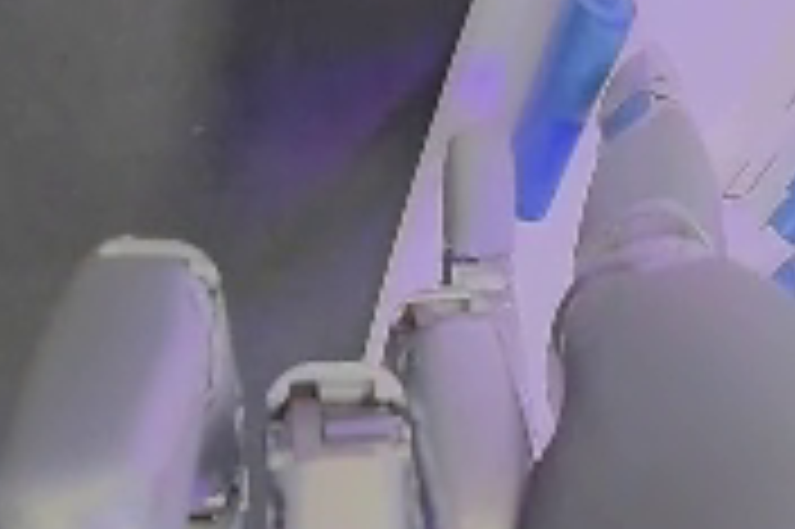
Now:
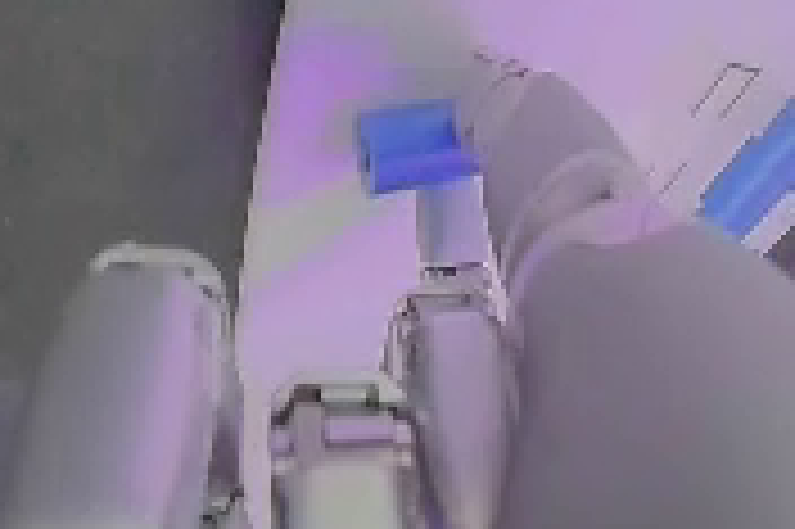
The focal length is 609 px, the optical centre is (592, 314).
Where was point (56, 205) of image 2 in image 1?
[239, 203]
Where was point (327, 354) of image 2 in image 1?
hidden
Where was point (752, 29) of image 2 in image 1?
out of view
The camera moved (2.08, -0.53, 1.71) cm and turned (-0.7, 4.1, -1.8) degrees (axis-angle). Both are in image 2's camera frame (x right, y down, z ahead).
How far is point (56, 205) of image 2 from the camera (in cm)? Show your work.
Match in image 1: (239, 203)
Lens distortion: too large to triangulate
Estimated depth ~ 8.5 cm
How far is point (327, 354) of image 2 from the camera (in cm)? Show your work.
Match in image 1: hidden, so can't triangulate
Estimated depth ~ 17.8 cm
